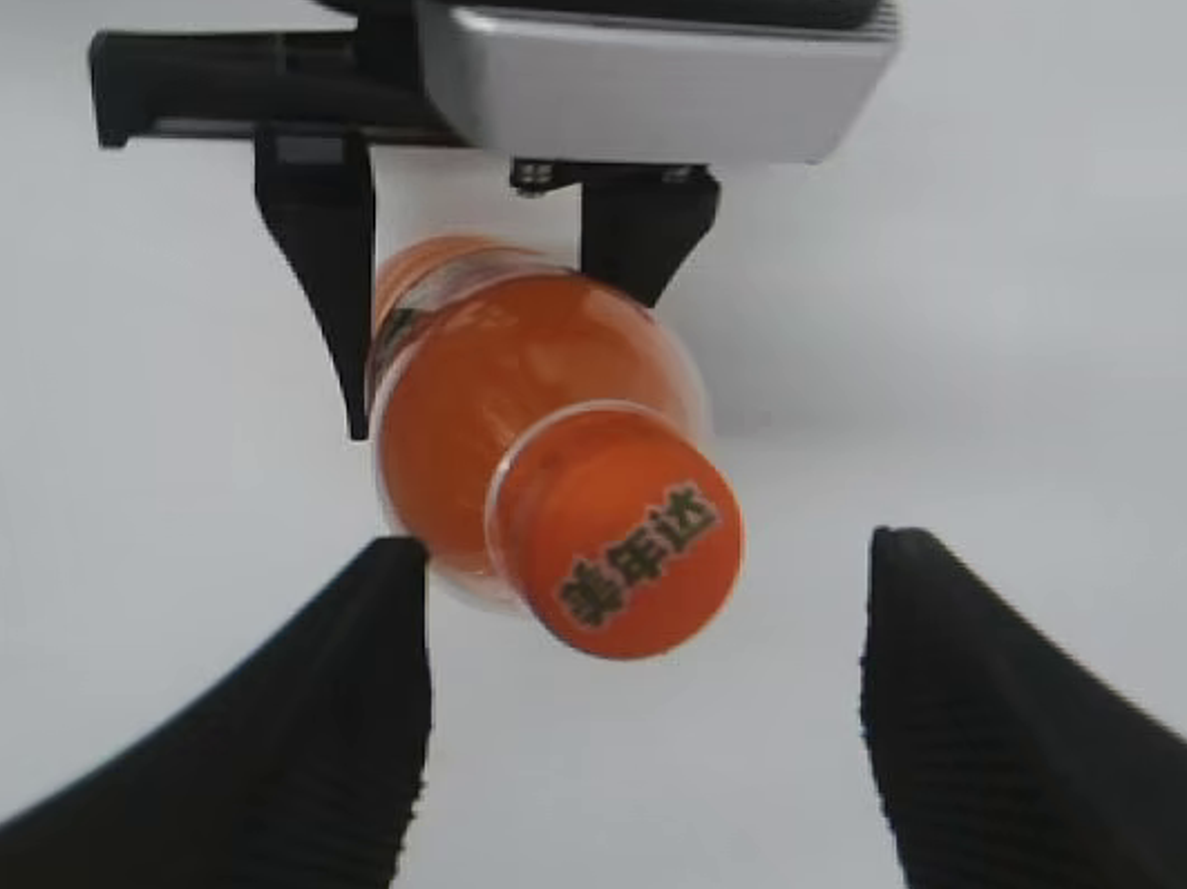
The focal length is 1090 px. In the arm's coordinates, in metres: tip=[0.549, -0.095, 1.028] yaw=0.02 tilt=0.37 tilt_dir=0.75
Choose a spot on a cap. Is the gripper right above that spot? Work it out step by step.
Cap: pixel (622, 546)
Going straight down, the gripper lands at: (613, 569)
Offset right in the image: about 0.001 m
Offset up in the image: about 0.002 m
Image right, in the arm's axes = (cos(yaw), sin(yaw)) = (cos(0.02), sin(0.02)) = (1.000, 0.020)
Image up, in the arm's axes = (-sin(yaw), cos(yaw)) = (-0.020, 1.000)
Move = offset right * image right + offset up * image up = 0.001 * (1.000, 0.020) + 0.002 * (-0.020, 1.000) = (0.001, 0.002) m
New position = tip + move = (0.549, -0.095) + (0.001, 0.002) = (0.550, -0.093) m
Distance to move = sqrt(0.001^2 + 0.002^2) = 0.002 m
Lined up (within 0.02 m)? 0.002 < 0.02, so yes
